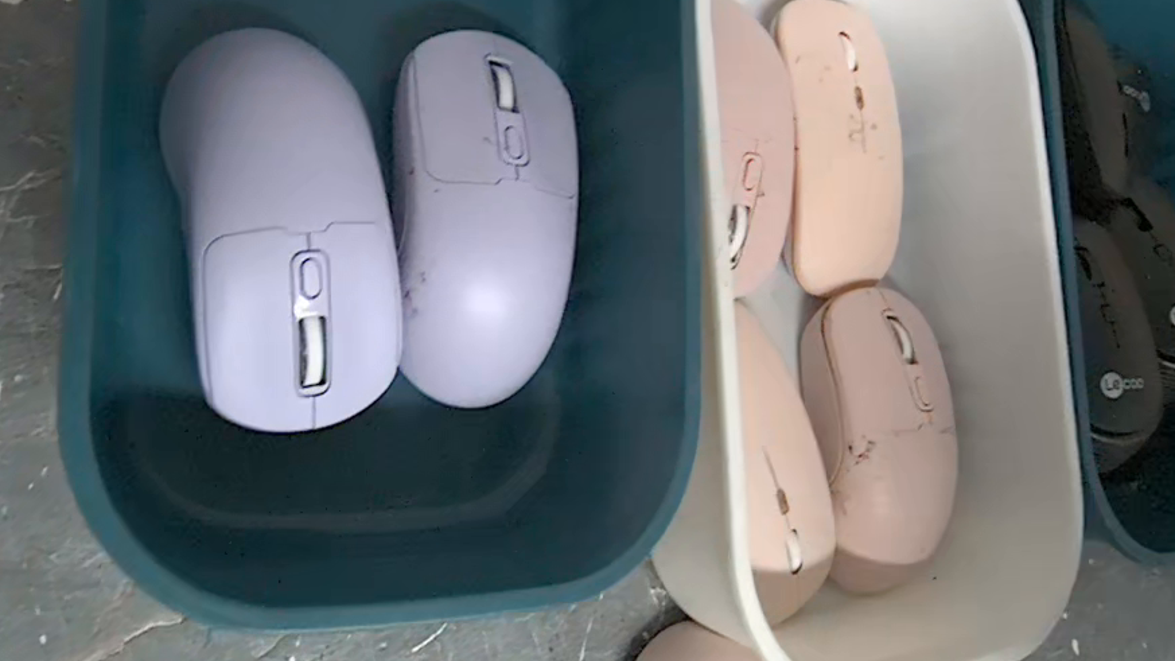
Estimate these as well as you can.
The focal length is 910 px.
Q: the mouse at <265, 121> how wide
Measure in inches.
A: Around 2.1 in.
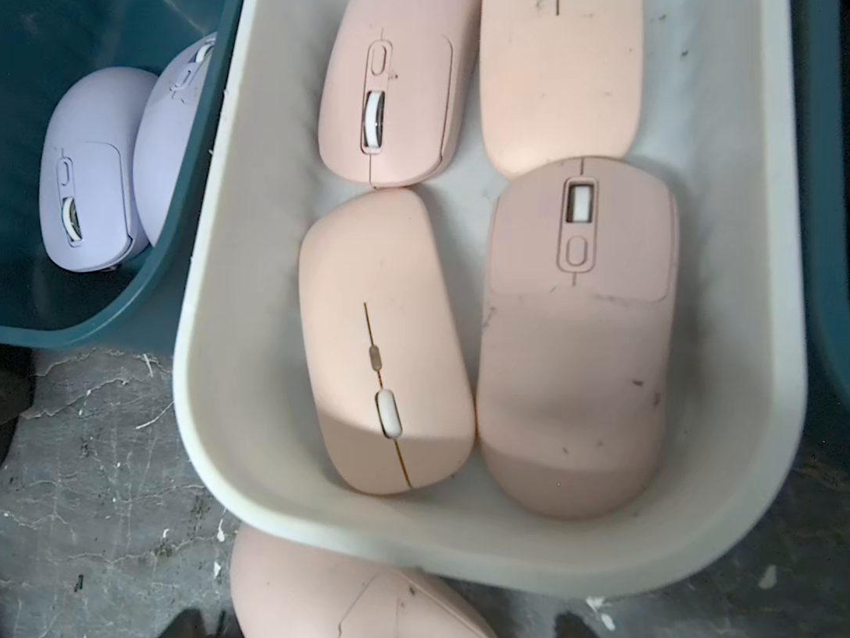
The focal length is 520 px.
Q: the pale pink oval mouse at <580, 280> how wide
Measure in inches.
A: Around 2.1 in.
